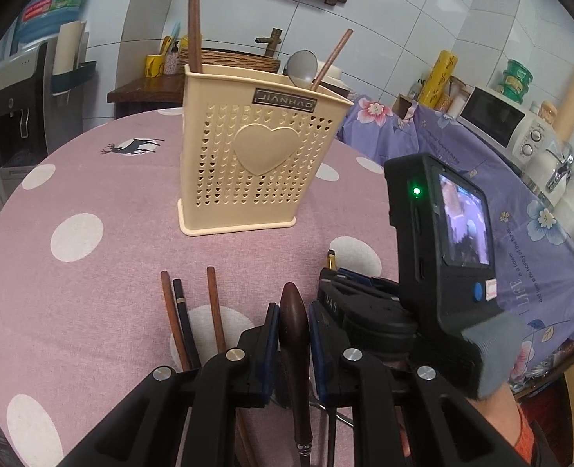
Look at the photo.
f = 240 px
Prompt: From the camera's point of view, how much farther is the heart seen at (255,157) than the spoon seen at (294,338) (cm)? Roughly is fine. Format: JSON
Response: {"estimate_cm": 9}

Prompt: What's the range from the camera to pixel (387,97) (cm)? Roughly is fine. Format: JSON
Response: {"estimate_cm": 111}

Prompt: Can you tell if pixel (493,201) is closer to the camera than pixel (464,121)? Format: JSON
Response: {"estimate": true}

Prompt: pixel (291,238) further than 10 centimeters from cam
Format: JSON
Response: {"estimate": true}

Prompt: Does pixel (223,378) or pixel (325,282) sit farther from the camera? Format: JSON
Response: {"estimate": "pixel (325,282)"}

